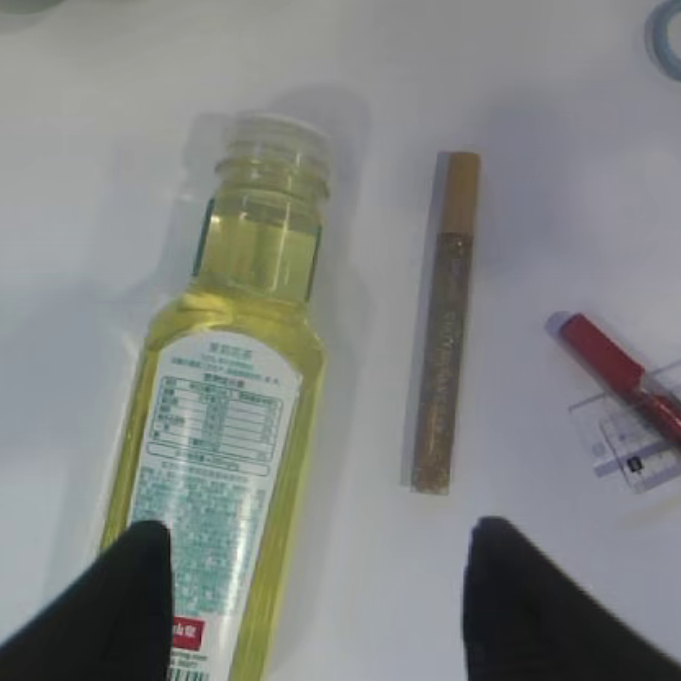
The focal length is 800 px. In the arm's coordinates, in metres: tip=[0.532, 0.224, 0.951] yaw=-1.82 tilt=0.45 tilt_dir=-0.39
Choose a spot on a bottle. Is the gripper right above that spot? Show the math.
Bottle: pixel (230, 372)
Going straight down, the gripper lands at: (286, 497)
Gap right in the image ~ -0.017 m
Gap up in the image ~ 0.038 m
Image right, in the arm's axes = (cos(yaw), sin(yaw)) = (cos(-1.82), sin(-1.82)) = (-0.247, -0.969)
Image up, in the arm's axes = (-sin(yaw), cos(yaw)) = (0.969, -0.247)
Move = gap right * image right + gap up * image up = -0.017 * (-0.247, -0.969) + 0.038 * (0.969, -0.247) = (0.041, 0.007) m
Goal = tip + move = (0.532, 0.224) + (0.041, 0.007) = (0.573, 0.231) m
Distance to move = sqrt(0.041**2 + 0.007**2) = 0.042 m
Lined up (within 0.02 m)? 0.042 >= 0.02, so no
